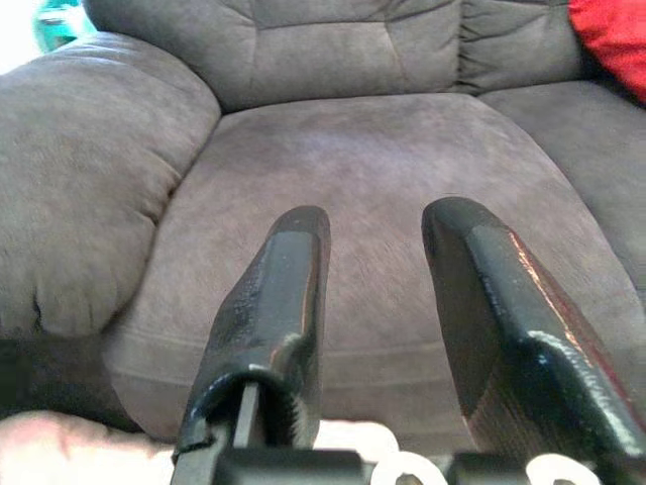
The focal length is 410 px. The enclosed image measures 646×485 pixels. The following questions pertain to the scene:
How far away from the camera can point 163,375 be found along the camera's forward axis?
1.201 ft

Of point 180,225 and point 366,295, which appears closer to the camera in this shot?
point 366,295

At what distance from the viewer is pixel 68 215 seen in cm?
33.2

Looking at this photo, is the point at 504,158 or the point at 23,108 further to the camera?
the point at 504,158

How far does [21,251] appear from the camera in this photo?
0.30 metres

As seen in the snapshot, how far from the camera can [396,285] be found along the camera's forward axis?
373 millimetres

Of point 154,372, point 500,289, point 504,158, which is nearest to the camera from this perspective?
point 500,289

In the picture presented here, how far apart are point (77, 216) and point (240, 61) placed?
440 mm

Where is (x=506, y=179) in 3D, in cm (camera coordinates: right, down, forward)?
(20.5, -5.8, 45.4)

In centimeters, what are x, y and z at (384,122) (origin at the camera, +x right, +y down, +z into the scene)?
(8.7, -15.3, 57.6)

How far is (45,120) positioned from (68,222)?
131 millimetres

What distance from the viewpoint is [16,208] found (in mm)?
309

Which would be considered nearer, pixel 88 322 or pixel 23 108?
pixel 88 322

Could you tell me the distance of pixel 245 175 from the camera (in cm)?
48.5

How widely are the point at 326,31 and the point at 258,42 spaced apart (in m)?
0.11

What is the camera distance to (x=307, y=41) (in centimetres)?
68.0

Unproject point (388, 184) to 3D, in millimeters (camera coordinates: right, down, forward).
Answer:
(72, -52, 447)

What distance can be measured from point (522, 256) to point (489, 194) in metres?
0.40

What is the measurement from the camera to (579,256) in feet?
1.29

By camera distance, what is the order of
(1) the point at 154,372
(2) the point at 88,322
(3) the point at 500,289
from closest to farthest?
(3) the point at 500,289 < (2) the point at 88,322 < (1) the point at 154,372

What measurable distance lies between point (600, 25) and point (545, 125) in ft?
0.73

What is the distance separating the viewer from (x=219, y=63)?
0.68 m

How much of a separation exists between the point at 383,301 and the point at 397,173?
0.527 ft
